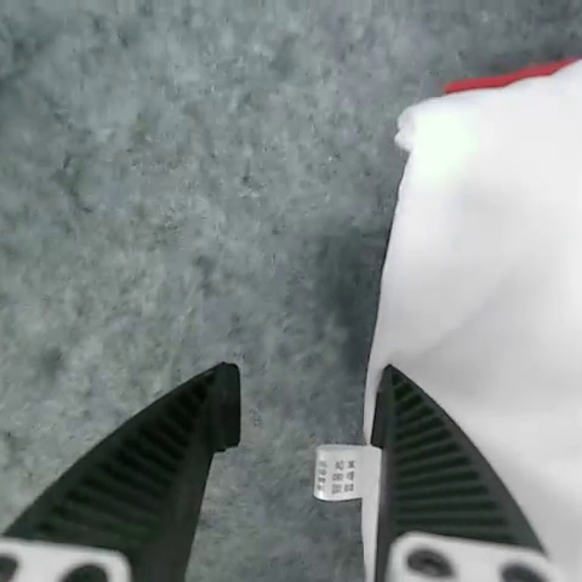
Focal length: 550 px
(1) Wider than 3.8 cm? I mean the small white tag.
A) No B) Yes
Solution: A) No
